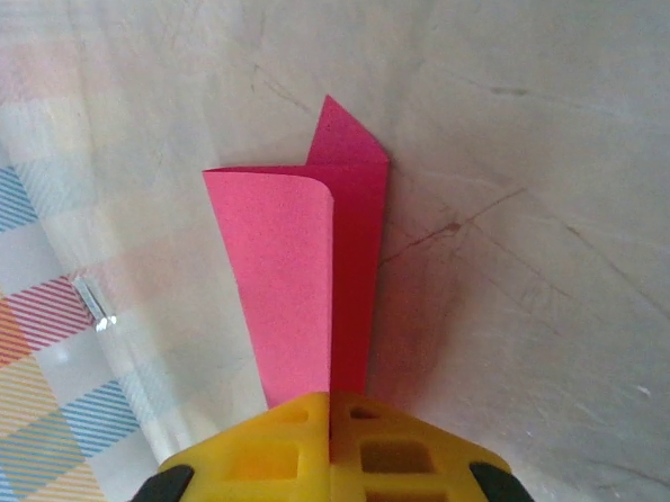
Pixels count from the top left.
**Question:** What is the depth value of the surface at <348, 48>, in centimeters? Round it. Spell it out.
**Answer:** eight centimetres

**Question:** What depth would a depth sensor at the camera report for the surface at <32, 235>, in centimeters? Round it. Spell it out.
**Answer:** sixty-two centimetres

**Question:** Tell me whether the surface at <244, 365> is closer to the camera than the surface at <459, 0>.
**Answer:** no

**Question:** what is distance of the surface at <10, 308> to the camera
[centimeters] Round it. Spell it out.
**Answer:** sixty centimetres

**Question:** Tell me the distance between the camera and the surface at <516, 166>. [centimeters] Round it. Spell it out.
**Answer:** six centimetres

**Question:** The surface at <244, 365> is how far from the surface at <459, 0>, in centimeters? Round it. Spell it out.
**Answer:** fifteen centimetres

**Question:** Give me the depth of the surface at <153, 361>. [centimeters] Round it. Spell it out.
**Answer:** thirty-three centimetres

